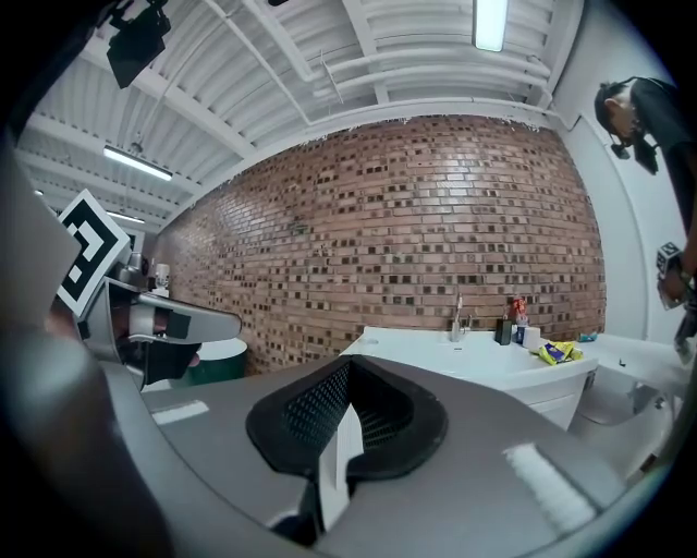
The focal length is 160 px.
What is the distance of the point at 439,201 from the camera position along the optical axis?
90.3 cm

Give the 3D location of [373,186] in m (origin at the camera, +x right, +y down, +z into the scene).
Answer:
(0.162, -0.619, 1.065)

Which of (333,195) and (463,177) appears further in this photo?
(333,195)

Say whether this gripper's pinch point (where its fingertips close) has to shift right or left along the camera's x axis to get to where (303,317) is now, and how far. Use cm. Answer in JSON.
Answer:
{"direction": "left", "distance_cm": 32.5}

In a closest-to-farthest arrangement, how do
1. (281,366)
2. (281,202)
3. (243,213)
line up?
(281,366) < (281,202) < (243,213)

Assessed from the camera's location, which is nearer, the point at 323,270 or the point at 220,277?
the point at 323,270

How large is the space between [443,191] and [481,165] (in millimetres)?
390

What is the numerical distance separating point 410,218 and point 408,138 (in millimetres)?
716

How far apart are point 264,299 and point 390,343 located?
1052mm

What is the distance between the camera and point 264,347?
1.217 m

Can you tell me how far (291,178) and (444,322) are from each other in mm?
1675

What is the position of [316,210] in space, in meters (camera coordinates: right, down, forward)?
(-0.258, -0.492, 1.197)

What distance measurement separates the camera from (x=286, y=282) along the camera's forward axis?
1204mm

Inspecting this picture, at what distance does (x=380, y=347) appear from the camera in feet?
2.455

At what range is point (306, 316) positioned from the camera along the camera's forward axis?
43.89 inches

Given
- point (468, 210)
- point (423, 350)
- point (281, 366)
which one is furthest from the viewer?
point (281, 366)

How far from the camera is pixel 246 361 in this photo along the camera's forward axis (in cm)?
125.7

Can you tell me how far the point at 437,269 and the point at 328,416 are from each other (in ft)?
3.130

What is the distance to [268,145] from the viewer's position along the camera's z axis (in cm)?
161.2

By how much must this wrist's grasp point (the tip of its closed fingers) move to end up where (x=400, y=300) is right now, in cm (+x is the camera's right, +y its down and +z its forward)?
(30.0, 9.5, 81.7)

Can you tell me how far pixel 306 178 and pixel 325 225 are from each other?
0.538 m

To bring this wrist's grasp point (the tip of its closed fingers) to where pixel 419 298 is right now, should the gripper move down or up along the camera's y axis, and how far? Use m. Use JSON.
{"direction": "down", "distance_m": 0.080}

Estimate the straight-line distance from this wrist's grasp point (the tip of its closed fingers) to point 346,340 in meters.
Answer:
0.966

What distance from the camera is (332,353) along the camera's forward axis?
102.1cm

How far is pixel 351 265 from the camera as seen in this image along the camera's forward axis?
3.443 feet

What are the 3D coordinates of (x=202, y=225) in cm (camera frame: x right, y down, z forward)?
(-223.7, -75.4, 192.2)
